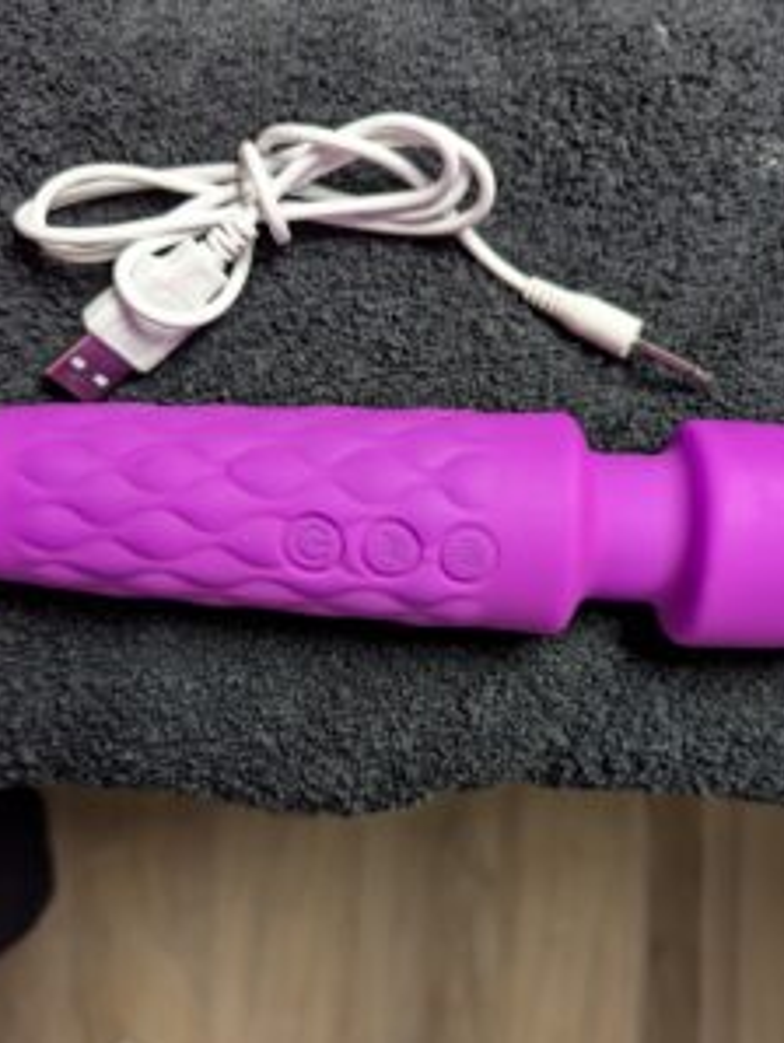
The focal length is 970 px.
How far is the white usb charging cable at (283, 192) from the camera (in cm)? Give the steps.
Opposite edges: (48, 376), (696, 363)
Physical size ≈ 13.7 cm
Apparent size = √((696 - 48)² + (376 - 363)²) = 648 px
Depth = focal length · physical size / apparent size = 970 · 13.7 / 648 = 20.5 cm
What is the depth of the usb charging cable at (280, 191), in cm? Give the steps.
Opposite edges: (47, 379), (701, 365)
Physical size ≈ 13.8 cm
Apparent size = √((701 - 47)² + (379 - 365)²) = 654 px
Depth = focal length · physical size / apparent size = 970 · 13.8 / 654 = 20.5 cm
